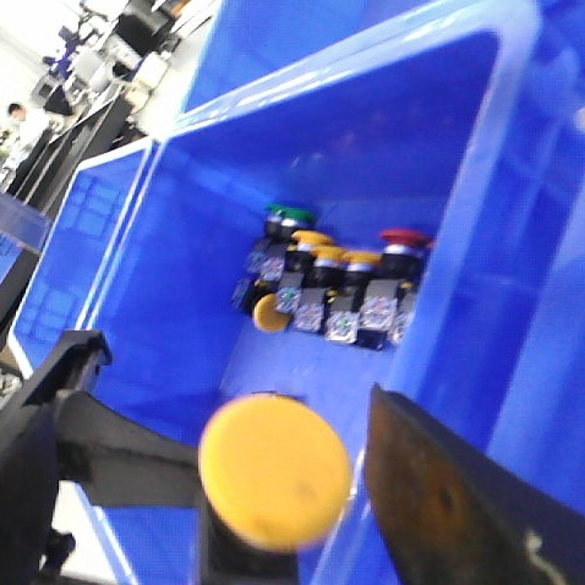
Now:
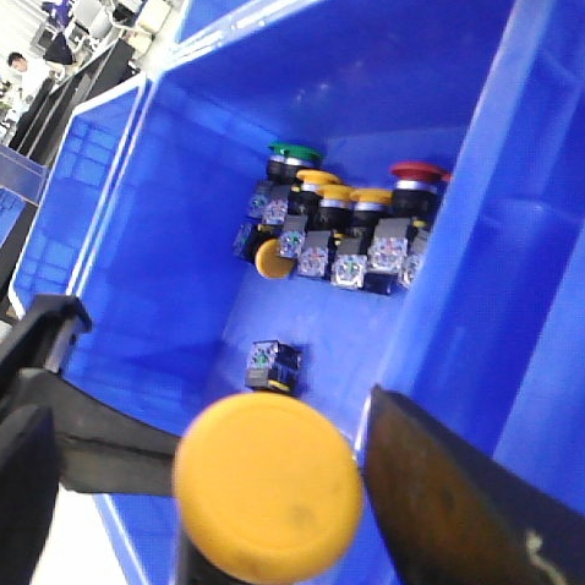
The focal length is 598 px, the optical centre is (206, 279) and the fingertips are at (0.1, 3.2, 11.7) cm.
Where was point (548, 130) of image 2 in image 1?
[512, 215]
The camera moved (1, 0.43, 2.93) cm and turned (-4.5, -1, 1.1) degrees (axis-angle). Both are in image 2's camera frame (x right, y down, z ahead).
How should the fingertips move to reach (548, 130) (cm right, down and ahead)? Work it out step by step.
Match in image 1: (512, 215)
Lens distortion: small
With the camera's turn undone = (512, 215) rotated by (4.5, 1, -1.1) degrees = (527, 160)
Parallax in y = 160 - 130 = 30 px
Pixels from centre = 160 - 279 = -119 px
Depth = (focal length * move down - pixels from centre * move ahead) / parallax = (598 * 0.43 - (-119) * 2.93) / 30 = (257.14 - (-348.67)) / 30 = 605.81 / 30 = 20.2 cm
Right of the camera: about 11.4 cm
Down from the camera: about -5.0 cm
Offset = (right, down, depth) - fingertips = (11.4, -5.0, 20.2) - (0.1, 3.2, 11.7) = (11.3, -8.2, 8.5) cm
Would closing now pinch that exact spot? no
